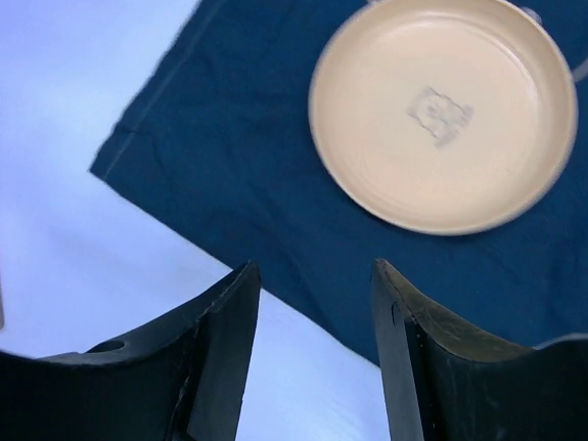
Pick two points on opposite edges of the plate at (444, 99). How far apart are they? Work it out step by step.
Real size ≈ 20.2 cm
Opposite edges: (312, 130), (575, 90)
Size in pixels = sqrt((575 - 312)^2 + (130 - 90)^2) = 266 px
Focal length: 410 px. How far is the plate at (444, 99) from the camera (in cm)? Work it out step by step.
Distance = focal length * real size / size in pixels = 410 * 20.2 / 266 = 31.1 cm
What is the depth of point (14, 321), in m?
0.340
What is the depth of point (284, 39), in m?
0.349
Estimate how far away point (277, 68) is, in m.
0.346
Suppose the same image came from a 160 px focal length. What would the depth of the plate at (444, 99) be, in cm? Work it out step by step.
Distance = focal length * real size / size in pixels = 160 * 20.2 / 266 = 12.2 cm
